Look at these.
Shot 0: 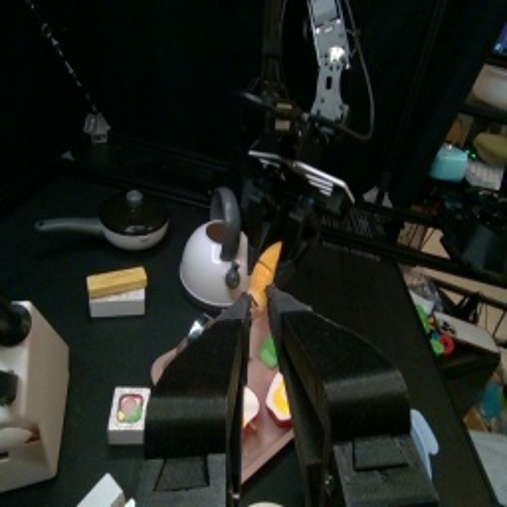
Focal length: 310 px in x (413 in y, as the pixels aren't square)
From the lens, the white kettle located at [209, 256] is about forty-five centimetres away.
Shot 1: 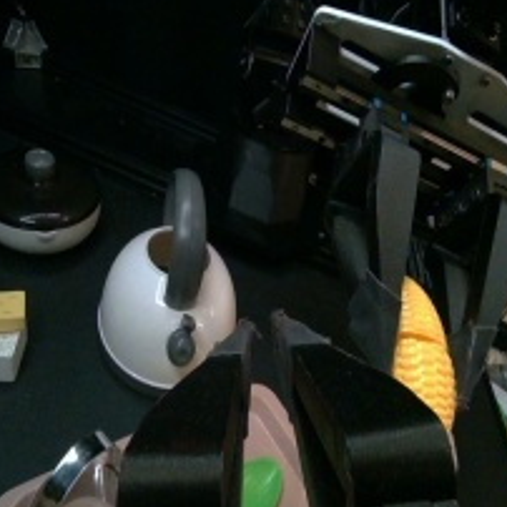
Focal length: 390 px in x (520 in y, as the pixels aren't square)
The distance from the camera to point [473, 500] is thirty-four centimetres.
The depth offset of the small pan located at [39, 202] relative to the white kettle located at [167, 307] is seven centimetres.
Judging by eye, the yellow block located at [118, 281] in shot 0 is forty-two centimetres from the camera.
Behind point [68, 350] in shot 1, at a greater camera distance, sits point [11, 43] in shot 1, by thirty-one centimetres.
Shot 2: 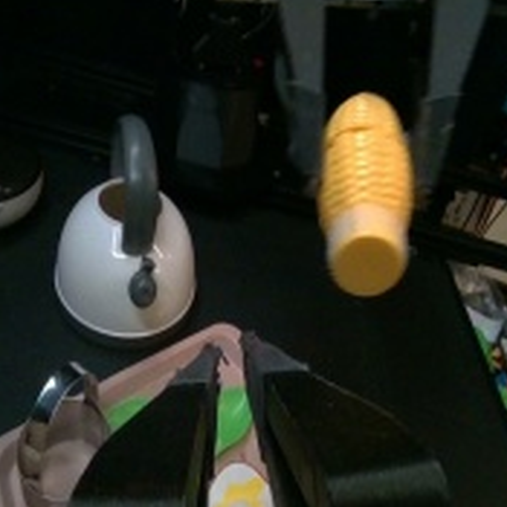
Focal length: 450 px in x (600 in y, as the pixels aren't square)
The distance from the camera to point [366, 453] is eight centimetres.
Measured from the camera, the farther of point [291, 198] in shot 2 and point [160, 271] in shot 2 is point [291, 198] in shot 2.
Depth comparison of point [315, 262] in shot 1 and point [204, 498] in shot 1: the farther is point [315, 262] in shot 1.
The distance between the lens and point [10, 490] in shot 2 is twenty-six centimetres.
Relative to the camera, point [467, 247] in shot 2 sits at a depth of fifty-seven centimetres.
